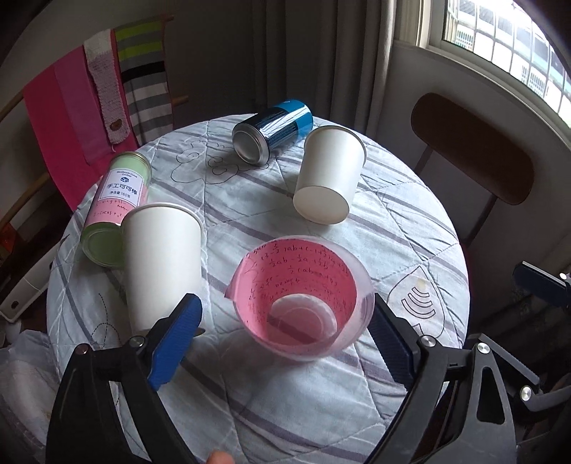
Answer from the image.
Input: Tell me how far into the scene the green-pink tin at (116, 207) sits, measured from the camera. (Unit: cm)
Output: 15.8 cm
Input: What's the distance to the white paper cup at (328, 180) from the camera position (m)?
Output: 0.179 m
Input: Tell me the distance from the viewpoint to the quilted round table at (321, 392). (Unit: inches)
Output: 4.7 in
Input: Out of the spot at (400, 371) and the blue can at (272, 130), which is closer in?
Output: The spot at (400, 371)
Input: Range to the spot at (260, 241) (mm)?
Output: 201 mm
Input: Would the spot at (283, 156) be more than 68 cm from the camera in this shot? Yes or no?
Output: No
